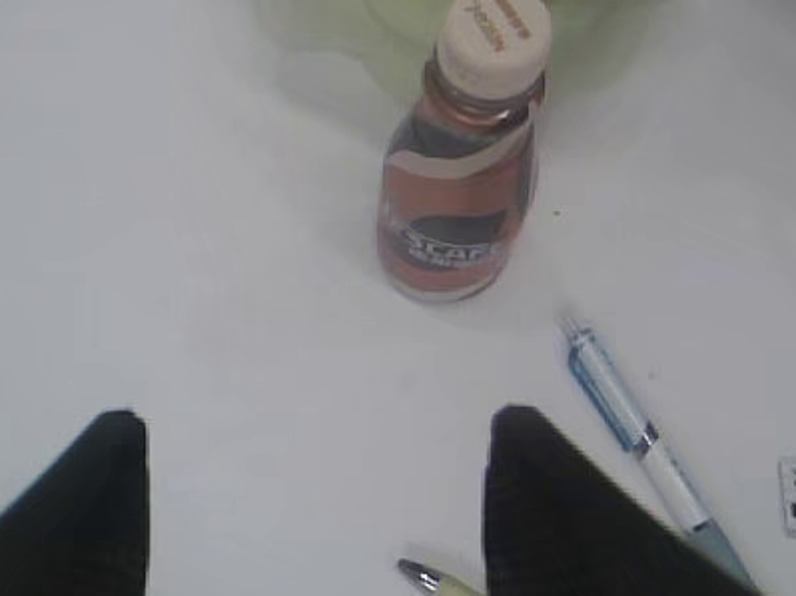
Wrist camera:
> whats the distance gripper tips -> the blue-grey pen at (x=591, y=367)
[1] 29.7 centimetres
[2] 57.3 centimetres
1
